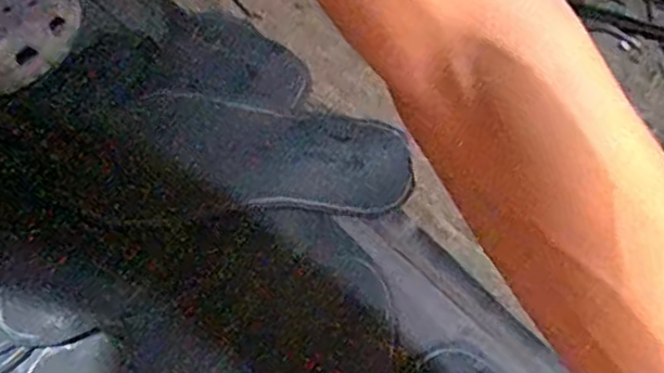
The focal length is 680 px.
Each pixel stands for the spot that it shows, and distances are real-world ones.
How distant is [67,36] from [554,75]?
424 mm

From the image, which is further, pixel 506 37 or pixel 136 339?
pixel 136 339

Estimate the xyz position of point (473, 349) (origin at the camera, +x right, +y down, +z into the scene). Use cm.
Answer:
(8.9, 10.2, 42.8)

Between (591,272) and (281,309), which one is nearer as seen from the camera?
(591,272)

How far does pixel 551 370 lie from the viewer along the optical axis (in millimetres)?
426

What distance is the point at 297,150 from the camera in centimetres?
48.8

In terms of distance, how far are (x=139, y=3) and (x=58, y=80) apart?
0.097m

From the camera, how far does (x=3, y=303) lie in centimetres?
46.2

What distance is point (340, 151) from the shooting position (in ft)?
1.609

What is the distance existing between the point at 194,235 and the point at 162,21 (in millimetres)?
190

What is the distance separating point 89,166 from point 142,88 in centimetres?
7.0

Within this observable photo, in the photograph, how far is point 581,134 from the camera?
224 millimetres

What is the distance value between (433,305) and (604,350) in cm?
18.5

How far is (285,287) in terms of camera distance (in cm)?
46.2

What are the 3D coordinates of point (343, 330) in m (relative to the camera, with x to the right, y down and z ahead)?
(0.007, 0.093, 0.444)

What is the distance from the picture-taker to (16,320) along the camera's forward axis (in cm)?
45.7

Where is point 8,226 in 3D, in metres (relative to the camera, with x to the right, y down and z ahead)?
(-0.229, 0.028, 0.484)

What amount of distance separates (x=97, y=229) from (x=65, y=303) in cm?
5.5

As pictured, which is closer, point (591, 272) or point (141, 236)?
point (591, 272)

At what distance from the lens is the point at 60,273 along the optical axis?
0.474 m

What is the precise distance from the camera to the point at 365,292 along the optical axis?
0.449 m
